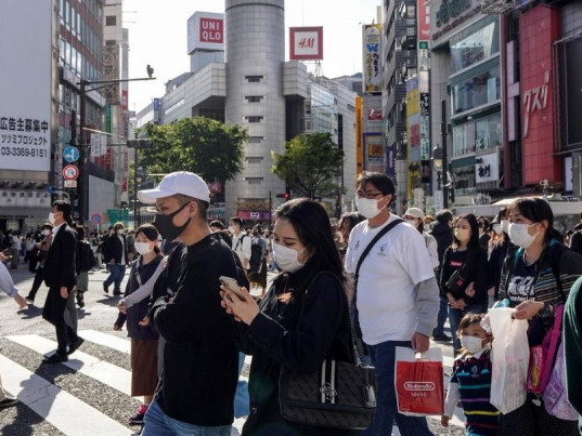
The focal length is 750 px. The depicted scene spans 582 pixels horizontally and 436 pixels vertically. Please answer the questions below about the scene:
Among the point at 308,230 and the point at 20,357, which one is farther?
the point at 20,357

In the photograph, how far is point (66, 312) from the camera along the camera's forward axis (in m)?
9.66

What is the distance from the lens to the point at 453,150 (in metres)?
48.9

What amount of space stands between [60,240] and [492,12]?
36.5m

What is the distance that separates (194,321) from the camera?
3340 millimetres

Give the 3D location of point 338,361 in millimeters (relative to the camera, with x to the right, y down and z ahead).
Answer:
(196, 594, 3104)

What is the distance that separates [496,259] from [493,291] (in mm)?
719

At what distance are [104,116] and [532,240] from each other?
65.3 meters

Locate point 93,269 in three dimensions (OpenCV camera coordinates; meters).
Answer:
(-7.72, 2.04, 29.32)

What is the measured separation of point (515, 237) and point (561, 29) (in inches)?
1443

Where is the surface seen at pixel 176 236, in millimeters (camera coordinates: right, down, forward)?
(-574, 92, 3747)

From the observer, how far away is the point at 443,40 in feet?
162

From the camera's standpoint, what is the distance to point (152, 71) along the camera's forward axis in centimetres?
2644

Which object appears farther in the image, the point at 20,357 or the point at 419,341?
the point at 20,357

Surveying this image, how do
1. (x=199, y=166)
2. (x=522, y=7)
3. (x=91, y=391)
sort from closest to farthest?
1. (x=91, y=391)
2. (x=522, y=7)
3. (x=199, y=166)

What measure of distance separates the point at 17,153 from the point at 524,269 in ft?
149

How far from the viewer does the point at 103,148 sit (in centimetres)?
5504

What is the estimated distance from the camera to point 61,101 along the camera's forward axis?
50.9 meters

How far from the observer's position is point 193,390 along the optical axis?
336 centimetres

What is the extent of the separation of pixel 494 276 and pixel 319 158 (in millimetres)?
60030

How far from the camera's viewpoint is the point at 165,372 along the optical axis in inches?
137

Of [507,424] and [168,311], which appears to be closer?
[168,311]

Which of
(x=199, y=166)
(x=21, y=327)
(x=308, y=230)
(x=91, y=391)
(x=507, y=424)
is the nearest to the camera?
(x=308, y=230)
